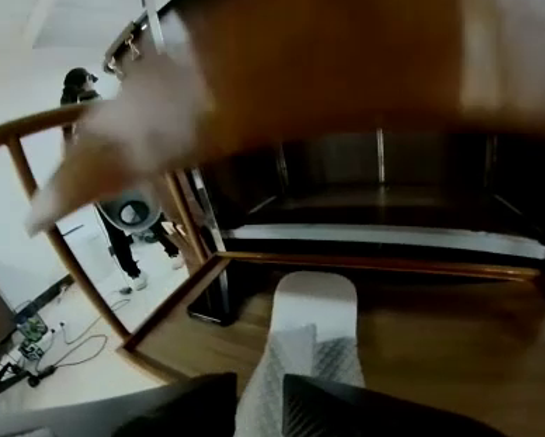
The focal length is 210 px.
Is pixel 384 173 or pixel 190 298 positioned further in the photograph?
pixel 384 173

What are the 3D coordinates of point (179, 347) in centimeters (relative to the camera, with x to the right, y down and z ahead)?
(-13.5, 18.1, 24.9)

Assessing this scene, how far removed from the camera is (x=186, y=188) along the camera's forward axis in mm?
520

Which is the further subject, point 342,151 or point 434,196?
point 342,151

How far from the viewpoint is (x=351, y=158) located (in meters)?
0.740

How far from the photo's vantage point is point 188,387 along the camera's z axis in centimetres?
6.6

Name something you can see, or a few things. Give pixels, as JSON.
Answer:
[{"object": "slipper", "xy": [312, 322]}]

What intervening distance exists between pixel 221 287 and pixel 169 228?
35.0 cm

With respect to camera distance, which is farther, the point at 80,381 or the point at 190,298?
the point at 80,381

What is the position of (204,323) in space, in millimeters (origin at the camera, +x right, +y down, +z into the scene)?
(-107, 161, 292)

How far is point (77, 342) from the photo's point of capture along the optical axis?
2.752ft

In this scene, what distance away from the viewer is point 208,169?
50.6cm

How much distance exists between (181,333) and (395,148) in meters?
0.780

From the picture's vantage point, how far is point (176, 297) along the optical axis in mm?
349

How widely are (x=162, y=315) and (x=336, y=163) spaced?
0.723 meters

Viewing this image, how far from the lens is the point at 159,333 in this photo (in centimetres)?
27.6

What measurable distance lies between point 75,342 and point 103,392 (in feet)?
1.836

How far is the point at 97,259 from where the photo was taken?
5.167 feet
